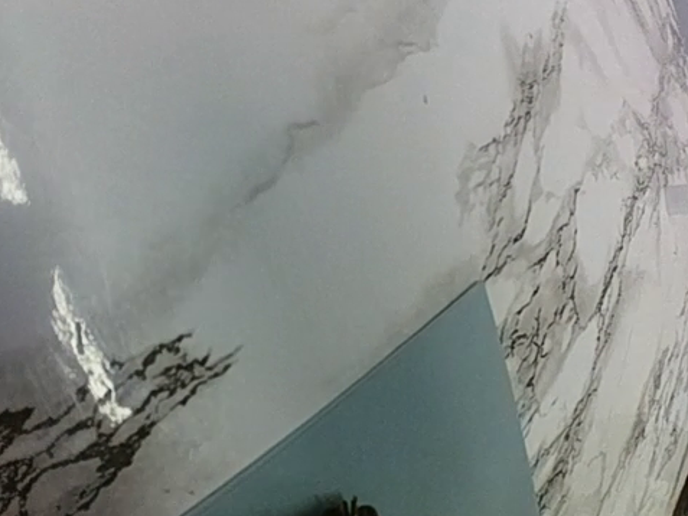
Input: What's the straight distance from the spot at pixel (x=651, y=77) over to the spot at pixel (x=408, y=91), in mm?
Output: 262 mm
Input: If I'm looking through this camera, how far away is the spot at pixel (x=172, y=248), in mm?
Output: 77 mm
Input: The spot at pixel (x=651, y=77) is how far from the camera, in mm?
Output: 271 mm
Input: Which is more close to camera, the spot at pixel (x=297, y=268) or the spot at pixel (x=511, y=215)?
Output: the spot at pixel (x=297, y=268)
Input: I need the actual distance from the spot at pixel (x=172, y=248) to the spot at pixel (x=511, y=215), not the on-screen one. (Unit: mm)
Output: 101 mm
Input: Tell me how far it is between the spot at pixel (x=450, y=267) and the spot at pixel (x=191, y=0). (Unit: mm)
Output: 85 mm
